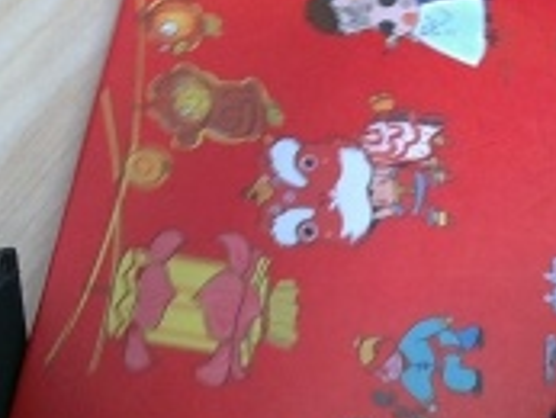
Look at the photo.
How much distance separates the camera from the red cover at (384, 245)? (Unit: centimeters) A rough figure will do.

9 centimeters.

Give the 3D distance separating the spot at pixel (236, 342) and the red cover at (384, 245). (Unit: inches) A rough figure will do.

1 inch.

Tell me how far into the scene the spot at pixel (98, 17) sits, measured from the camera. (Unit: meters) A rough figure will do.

0.12 meters.

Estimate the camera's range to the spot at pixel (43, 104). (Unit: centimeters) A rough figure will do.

11 centimeters.

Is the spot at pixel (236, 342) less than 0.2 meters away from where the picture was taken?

Yes.

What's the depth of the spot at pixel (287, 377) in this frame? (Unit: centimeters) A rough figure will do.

9 centimeters.

